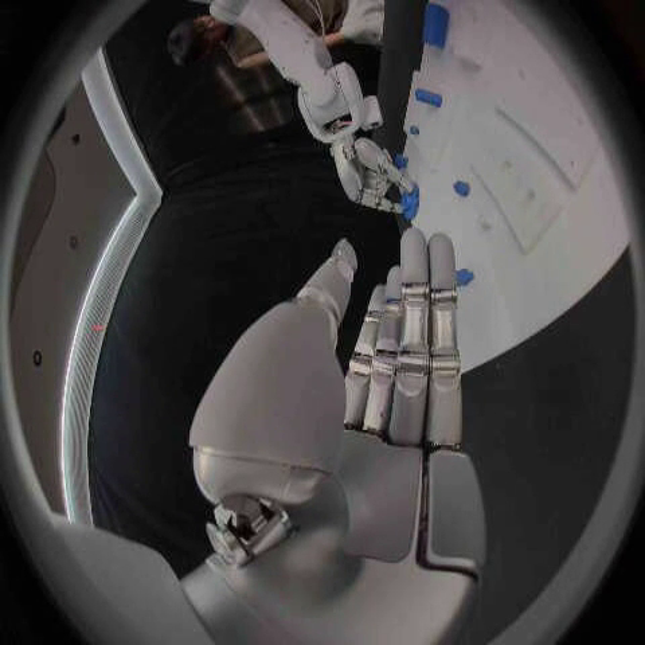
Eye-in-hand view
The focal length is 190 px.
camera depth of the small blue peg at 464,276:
7 in
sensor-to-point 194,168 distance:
43 in
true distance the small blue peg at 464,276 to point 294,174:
51 in
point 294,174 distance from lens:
45 in
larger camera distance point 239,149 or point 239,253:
point 239,149
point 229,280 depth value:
32 in
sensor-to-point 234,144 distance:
45 in
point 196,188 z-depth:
43 in
